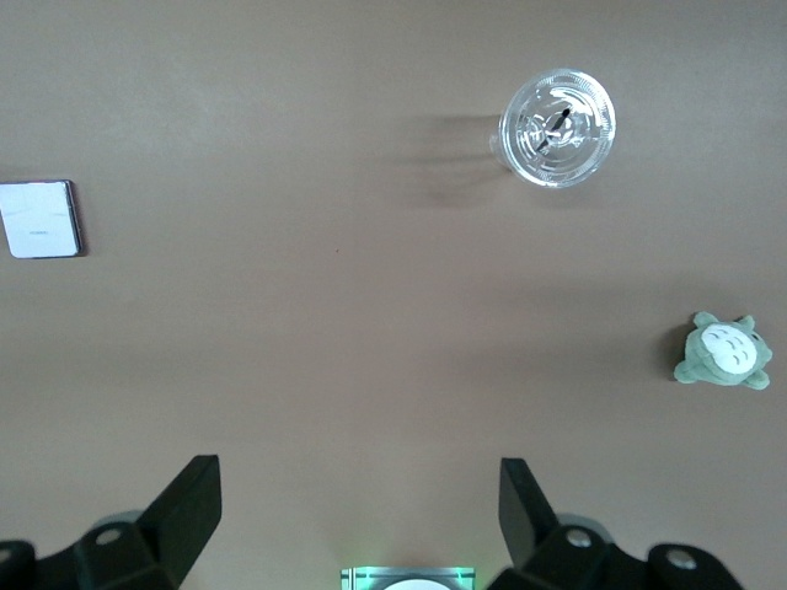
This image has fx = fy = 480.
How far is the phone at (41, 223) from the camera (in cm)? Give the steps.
Physical size: about 8.9 cm
Edge pixels: (39, 180), (43, 259)
Size in pixels = sqrt((43 - 39)^2 + (259 - 180)^2) = 79 px
Distance = focal length * physical size / size in pixels = 480 * 8.9 / 79 = 54.1 cm
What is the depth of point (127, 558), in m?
0.10
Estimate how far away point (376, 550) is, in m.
0.69
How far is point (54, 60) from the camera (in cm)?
51.4
